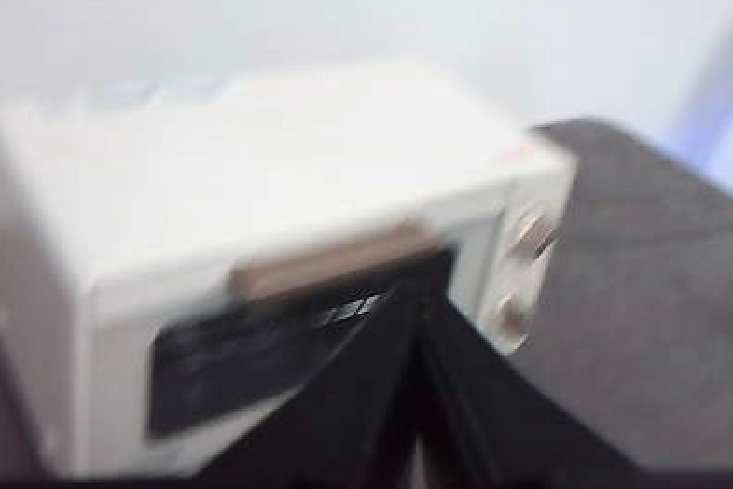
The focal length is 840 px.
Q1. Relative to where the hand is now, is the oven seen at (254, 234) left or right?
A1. left

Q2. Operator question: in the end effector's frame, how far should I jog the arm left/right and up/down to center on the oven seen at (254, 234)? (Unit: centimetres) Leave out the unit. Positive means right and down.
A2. -9.2, 14.6

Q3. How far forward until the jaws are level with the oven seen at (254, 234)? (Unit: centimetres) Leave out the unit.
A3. 32.4

